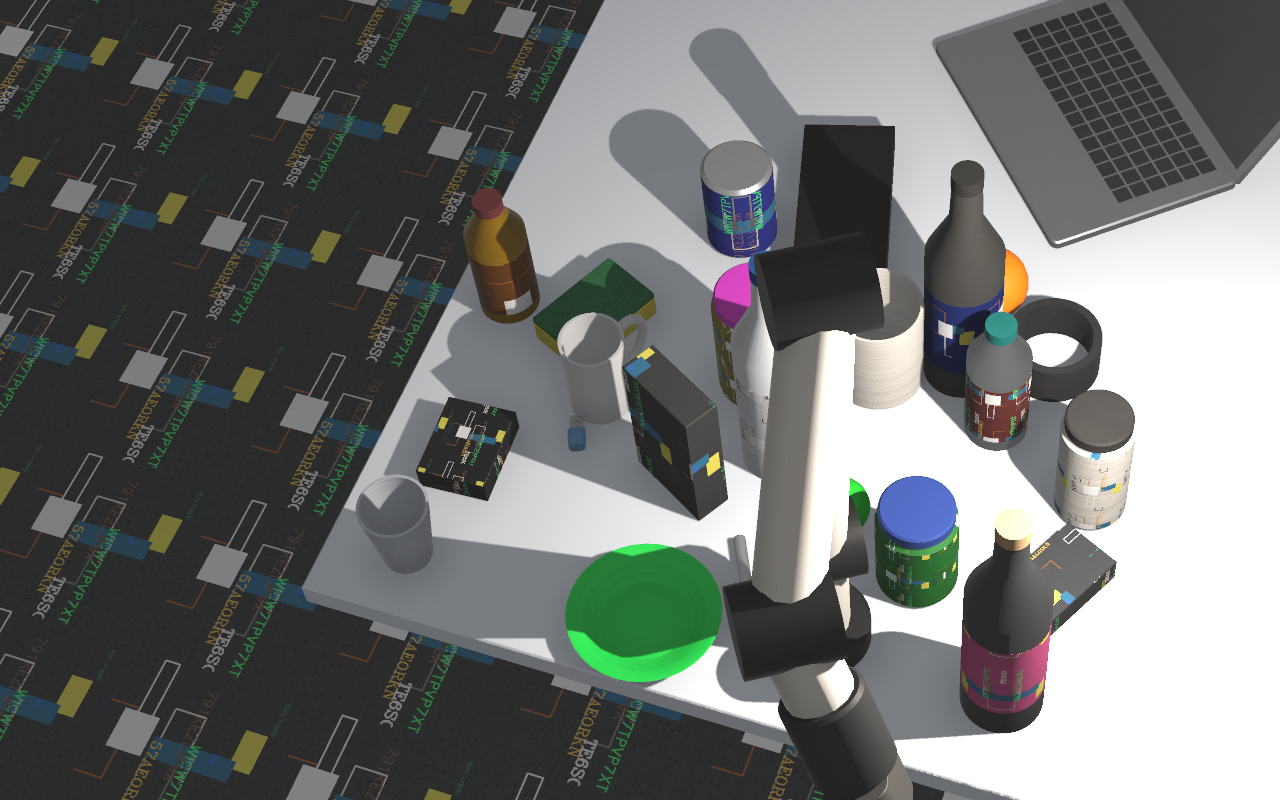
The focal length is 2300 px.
Q1. Is the gap between the camera and the bottle near [500, 259] smaller than 1 m?
A1. Nope

Q2. I want to know how far the box near [468, 448] is from the camera. Answer in metres. Digits only.
A2. 2.27

Q3. what depth is point [937, 795] at
Answer in metres. Digits only.
A3. 2.92

